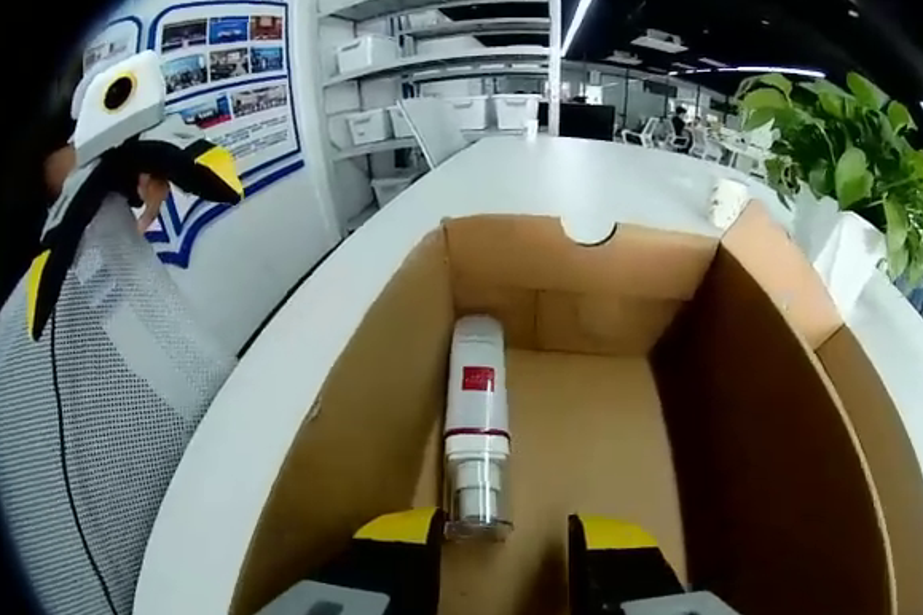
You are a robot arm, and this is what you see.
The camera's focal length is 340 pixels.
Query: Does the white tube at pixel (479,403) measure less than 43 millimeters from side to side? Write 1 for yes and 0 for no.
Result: 1
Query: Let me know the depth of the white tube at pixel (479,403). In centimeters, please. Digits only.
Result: 14.2
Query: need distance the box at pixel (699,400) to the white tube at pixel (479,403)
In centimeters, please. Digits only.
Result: 11.6
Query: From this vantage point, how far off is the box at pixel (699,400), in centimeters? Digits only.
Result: 15.9
